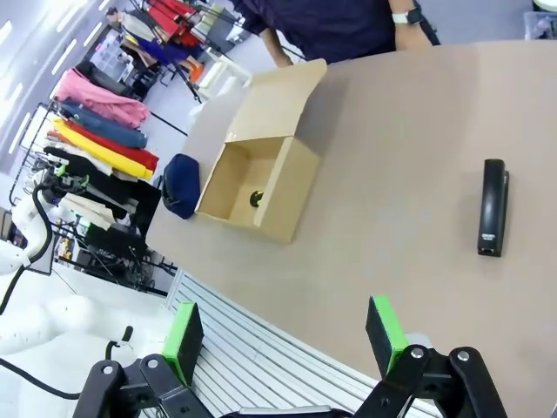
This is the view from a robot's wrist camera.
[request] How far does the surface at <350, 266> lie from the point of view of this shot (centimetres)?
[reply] It's 48.4 cm away.
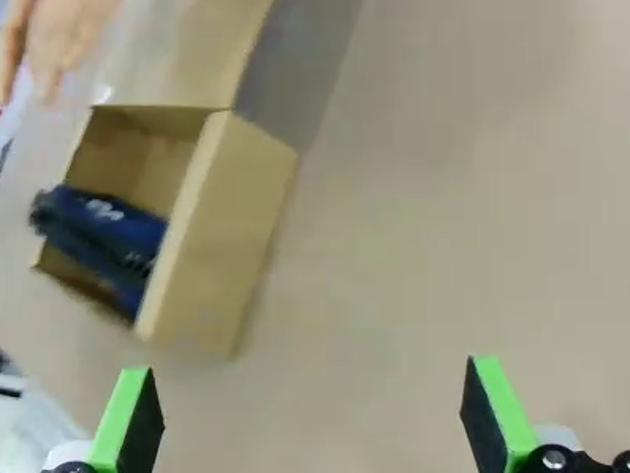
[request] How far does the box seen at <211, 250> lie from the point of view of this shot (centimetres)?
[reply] It's 41.3 cm away.
